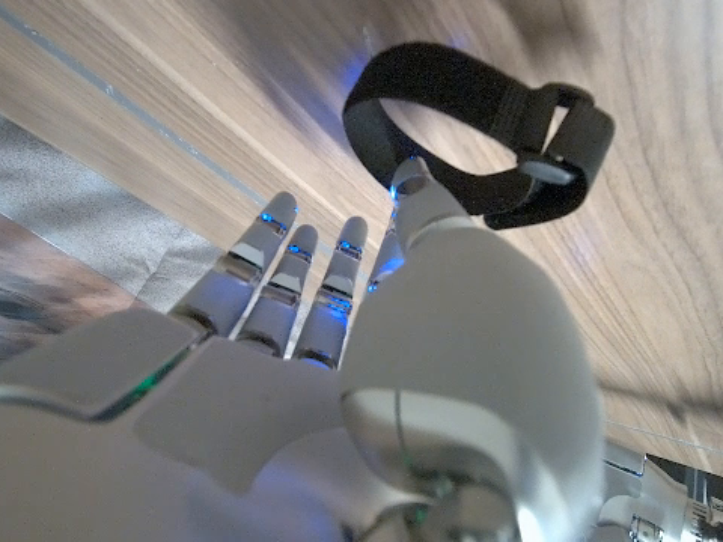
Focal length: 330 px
<question>Looking at this photo, what's the depth of the surface at column 104, row 158?
A. 69.4 cm
B. 22.0 cm
C. 39.1 cm</question>
<answer>C</answer>
<question>Pick the farther one: the surface at column 677, row 27 or the surface at column 672, row 387.
A. the surface at column 677, row 27
B. the surface at column 672, row 387</question>
<answer>B</answer>
<question>Estimate the distance between the camera and the surface at column 625, row 318.
A. 97.3 cm
B. 48.4 cm
C. 24.1 cm</question>
<answer>C</answer>
<question>Report the depth value at the surface at column 574, row 42.
A. 17.4 cm
B. 10.9 cm</question>
<answer>B</answer>
<question>Measure the straight-line distance from the surface at column 625, row 318 to the surface at column 574, row 42.
A. 21.0 cm
B. 14.2 cm</question>
<answer>A</answer>
<question>Please estimate how far the surface at column 672, row 387 lies from the surface at column 677, row 27.
A. 17.1 cm
B. 149.7 cm
C. 72.6 cm
D. 35.2 cm</question>
<answer>D</answer>
<question>Work out whether the surface at column 356, row 179 or the surface at column 11, row 193 is the more distant one.
A. the surface at column 11, row 193
B. the surface at column 356, row 179</question>
<answer>A</answer>
